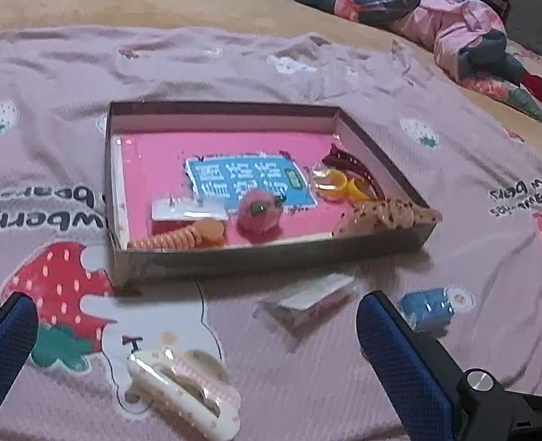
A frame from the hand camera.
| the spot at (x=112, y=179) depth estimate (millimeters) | 326 |
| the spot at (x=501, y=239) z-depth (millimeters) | 424 |
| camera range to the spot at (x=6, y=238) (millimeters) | 270 |
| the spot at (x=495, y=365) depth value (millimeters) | 289 |
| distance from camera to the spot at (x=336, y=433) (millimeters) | 228 |
